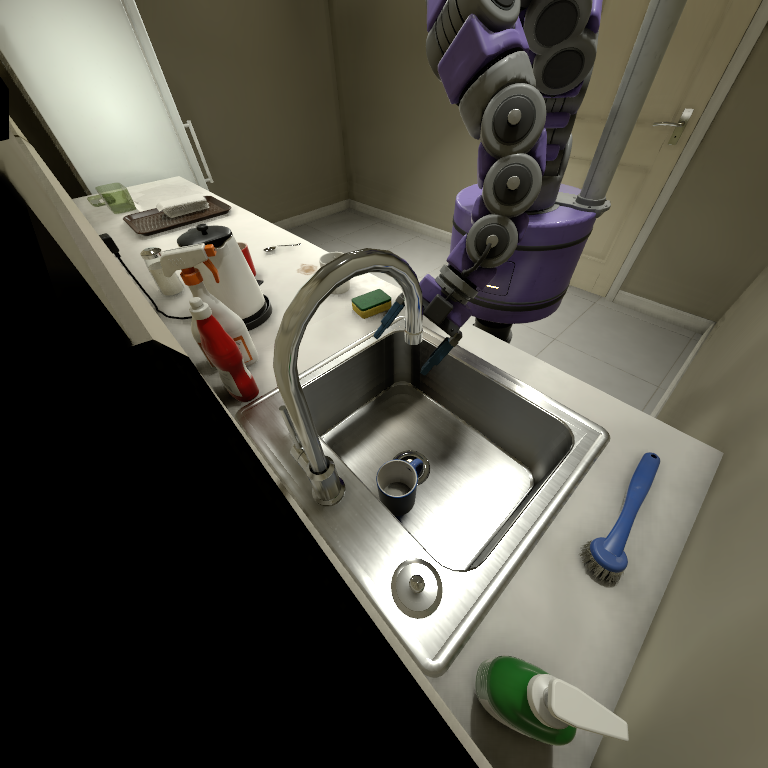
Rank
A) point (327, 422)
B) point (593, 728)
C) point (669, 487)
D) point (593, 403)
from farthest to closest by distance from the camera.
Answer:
1. point (327, 422)
2. point (593, 403)
3. point (669, 487)
4. point (593, 728)

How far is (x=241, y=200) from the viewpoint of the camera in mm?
3138

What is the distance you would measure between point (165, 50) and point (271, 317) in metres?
2.969

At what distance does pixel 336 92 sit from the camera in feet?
10.543

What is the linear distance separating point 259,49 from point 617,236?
322.8cm

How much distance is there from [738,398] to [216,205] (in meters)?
2.007

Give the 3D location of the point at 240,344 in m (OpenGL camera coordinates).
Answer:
(-0.311, 0.086, -0.683)

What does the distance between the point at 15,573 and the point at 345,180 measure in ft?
14.768

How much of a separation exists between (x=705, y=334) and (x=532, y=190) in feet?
7.622

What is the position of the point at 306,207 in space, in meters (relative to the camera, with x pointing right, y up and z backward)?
(-0.889, 2.025, -3.620)

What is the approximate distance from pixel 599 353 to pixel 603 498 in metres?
1.821

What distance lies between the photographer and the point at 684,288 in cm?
200.3

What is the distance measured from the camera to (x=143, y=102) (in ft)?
5.908

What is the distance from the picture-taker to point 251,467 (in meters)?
0.079

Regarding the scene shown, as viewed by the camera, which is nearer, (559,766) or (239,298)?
(559,766)

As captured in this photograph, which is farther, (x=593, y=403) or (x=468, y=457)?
(x=468, y=457)

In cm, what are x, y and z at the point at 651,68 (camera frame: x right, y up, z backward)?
(47.0, 55.4, -55.4)

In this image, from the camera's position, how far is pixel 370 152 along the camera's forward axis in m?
3.307

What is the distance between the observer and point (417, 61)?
2491 mm

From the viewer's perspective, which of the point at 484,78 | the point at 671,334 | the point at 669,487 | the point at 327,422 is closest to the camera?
the point at 484,78

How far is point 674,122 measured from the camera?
5.528ft

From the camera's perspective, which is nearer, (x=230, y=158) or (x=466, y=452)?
(x=466, y=452)

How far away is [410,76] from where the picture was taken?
2592 mm
